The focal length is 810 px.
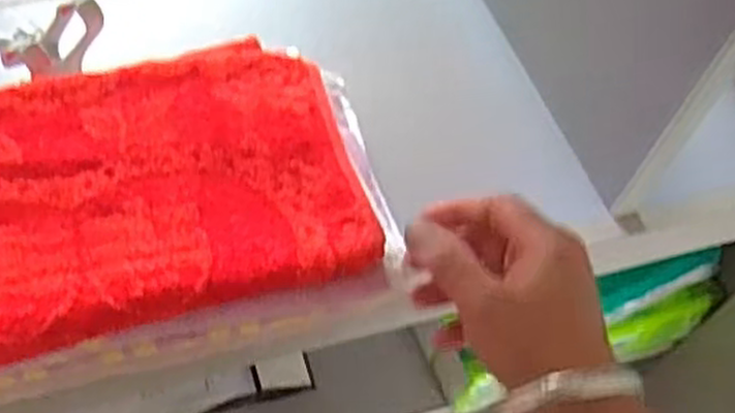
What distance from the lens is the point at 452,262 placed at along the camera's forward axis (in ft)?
1.242

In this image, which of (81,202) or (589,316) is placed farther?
(81,202)

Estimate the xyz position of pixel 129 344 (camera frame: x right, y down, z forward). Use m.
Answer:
(-0.131, 0.076, 0.438)

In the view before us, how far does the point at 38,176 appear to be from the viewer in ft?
1.458

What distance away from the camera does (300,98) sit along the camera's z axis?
1.641ft

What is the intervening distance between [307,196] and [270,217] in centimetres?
2.6

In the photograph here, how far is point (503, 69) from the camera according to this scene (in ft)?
2.301

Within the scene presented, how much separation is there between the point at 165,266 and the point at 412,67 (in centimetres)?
38.1

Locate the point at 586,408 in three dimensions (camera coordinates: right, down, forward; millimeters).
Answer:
(94, 87, 363)

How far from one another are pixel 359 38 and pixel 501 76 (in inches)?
5.25

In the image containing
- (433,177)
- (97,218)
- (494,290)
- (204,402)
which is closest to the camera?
(494,290)

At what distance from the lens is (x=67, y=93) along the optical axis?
1.572 feet

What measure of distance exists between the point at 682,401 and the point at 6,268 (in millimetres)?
814

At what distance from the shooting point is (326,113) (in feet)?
1.660

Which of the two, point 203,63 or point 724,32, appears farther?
point 203,63

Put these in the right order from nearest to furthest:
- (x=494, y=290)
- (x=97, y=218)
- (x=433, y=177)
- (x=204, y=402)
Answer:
1. (x=494, y=290)
2. (x=97, y=218)
3. (x=433, y=177)
4. (x=204, y=402)

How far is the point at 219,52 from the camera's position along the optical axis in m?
0.526

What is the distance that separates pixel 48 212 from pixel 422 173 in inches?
15.01

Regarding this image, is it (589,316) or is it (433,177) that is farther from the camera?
(433,177)

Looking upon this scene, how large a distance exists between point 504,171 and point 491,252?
282mm

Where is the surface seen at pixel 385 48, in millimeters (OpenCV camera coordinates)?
(15, -143, 738)

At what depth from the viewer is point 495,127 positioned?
0.710 m

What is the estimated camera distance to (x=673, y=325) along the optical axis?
3.102 feet
